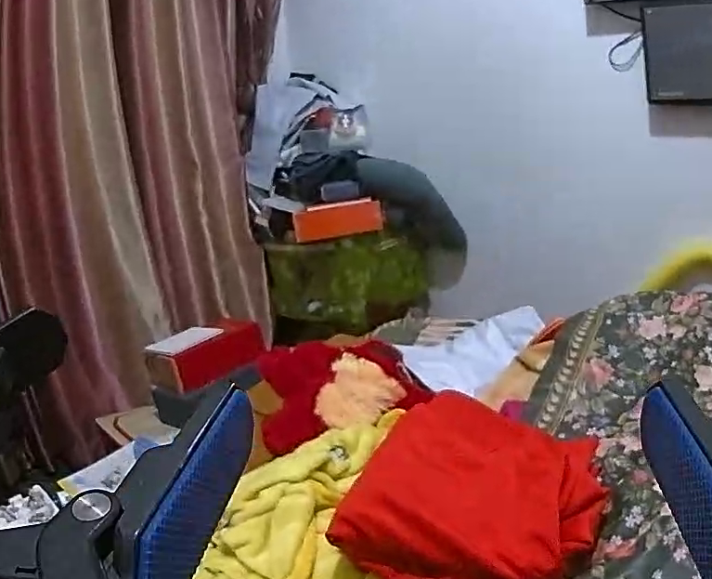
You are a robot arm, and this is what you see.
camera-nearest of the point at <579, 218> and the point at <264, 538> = the point at <264, 538>
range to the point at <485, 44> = 1.8m
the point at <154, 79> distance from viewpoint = 1.9m
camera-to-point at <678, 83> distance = 1.3m
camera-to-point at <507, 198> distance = 1.9m
